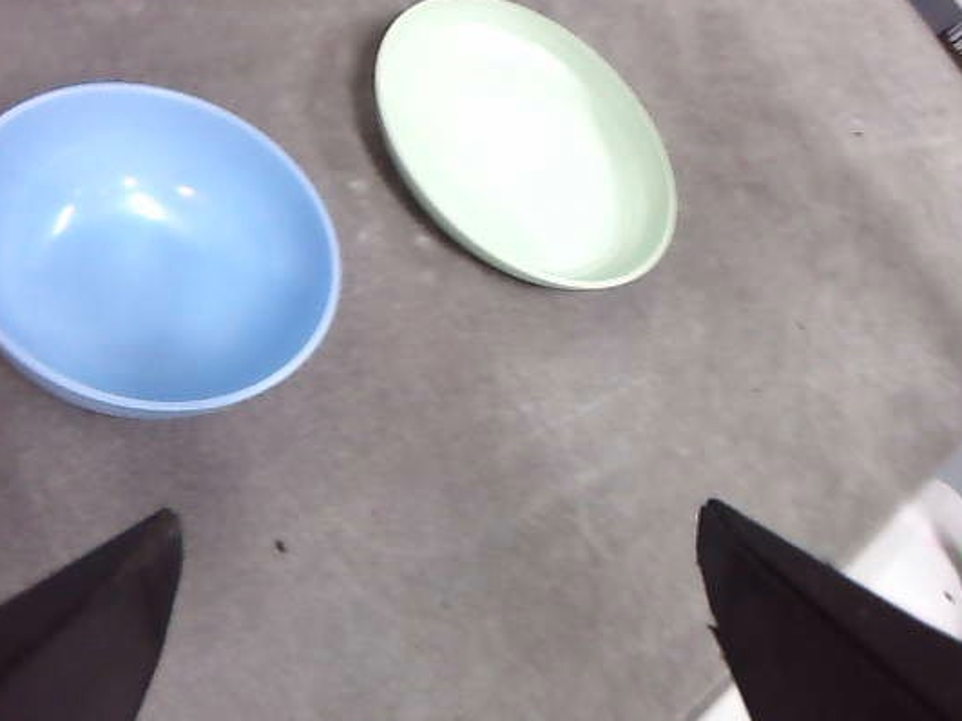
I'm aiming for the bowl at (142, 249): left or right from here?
left
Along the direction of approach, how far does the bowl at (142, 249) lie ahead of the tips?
22.7 cm
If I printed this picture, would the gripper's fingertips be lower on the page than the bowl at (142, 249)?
yes
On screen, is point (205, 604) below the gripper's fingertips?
yes
